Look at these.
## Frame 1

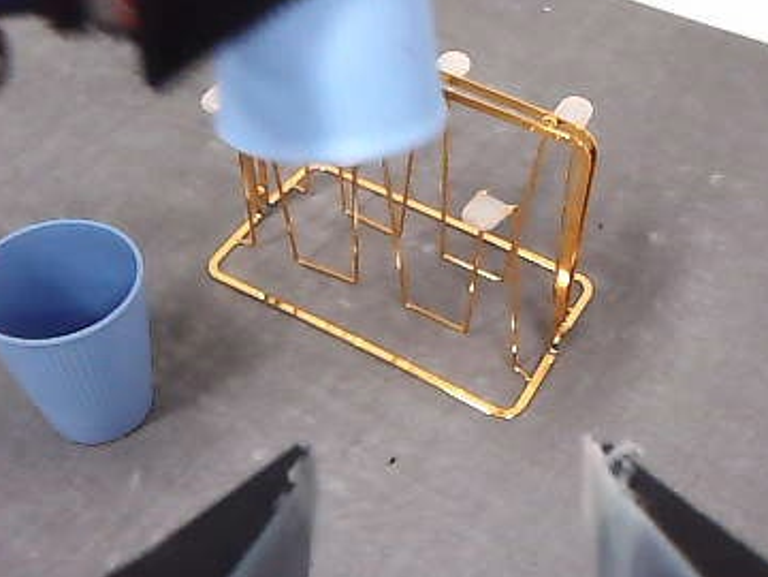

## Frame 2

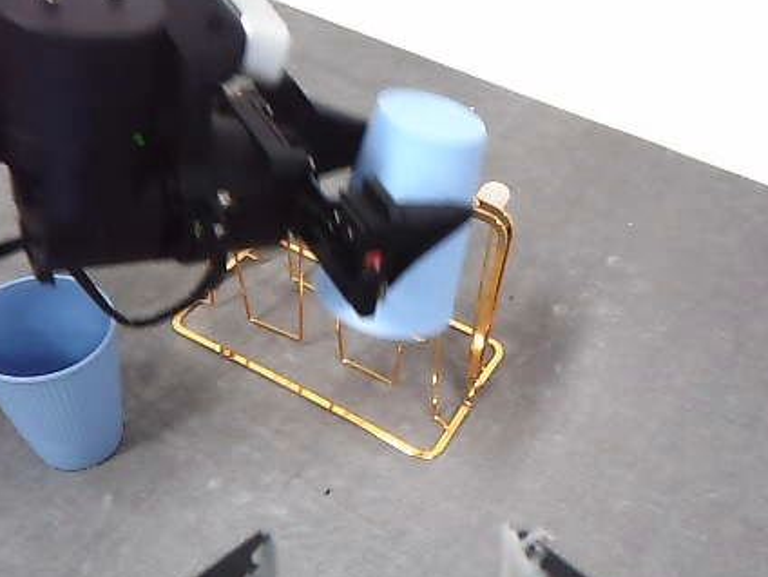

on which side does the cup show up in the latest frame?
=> left
